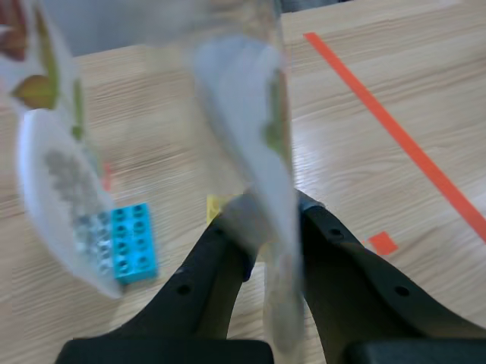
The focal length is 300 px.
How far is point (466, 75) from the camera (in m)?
0.407
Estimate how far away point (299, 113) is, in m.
0.364
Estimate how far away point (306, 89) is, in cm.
38.6
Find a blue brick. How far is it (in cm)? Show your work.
Location: (134, 249)
Edges: (126, 207), (137, 281)
Size in the image = √((137 − 126)² + (281 − 207)²) = 75 px
Actual size ≈ 6.1 cm
Distance = focal length × actual size ÷ size in the image = 300 × 6.1 ÷ 75 = 24.4 cm
